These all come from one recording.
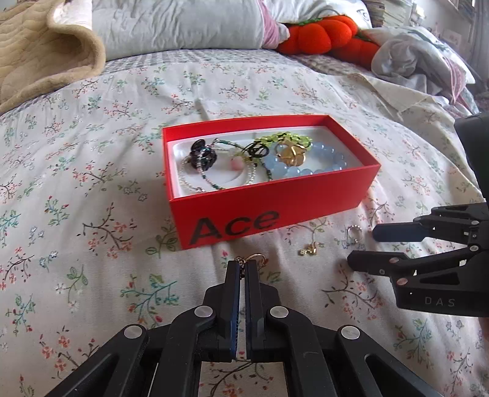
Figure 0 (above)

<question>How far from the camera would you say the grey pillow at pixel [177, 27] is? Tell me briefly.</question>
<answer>The camera is 50.6 cm from the grey pillow at pixel [177, 27].</answer>
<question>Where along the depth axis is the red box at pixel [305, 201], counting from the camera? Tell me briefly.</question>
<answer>The depth is 17.3 cm.</answer>
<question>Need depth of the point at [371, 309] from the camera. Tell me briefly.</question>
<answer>13.9 cm or so.</answer>
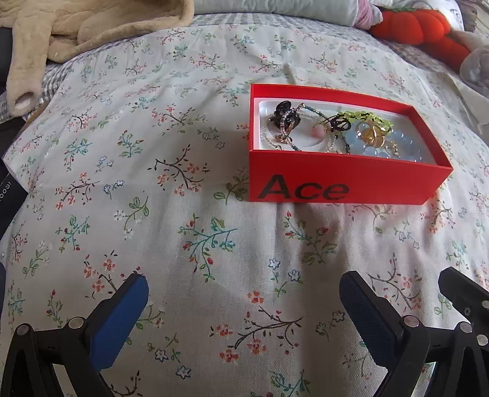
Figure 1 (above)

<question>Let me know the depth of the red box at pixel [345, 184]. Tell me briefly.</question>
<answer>That's 15.9 cm.</answer>
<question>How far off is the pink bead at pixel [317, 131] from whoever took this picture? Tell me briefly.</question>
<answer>Its depth is about 17.7 cm.</answer>
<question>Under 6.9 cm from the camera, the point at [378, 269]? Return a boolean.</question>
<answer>False</answer>
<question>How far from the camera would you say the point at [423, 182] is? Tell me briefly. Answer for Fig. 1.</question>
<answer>14.6 cm, roughly.</answer>
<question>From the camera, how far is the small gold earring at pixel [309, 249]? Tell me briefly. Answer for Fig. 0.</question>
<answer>The small gold earring at pixel [309, 249] sits about 17.5 cm away.</answer>
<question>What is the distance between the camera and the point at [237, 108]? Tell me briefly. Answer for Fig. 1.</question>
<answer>It's 25.0 cm away.</answer>
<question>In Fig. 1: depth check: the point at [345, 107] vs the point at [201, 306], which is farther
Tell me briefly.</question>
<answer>I'd go with the point at [345, 107].</answer>
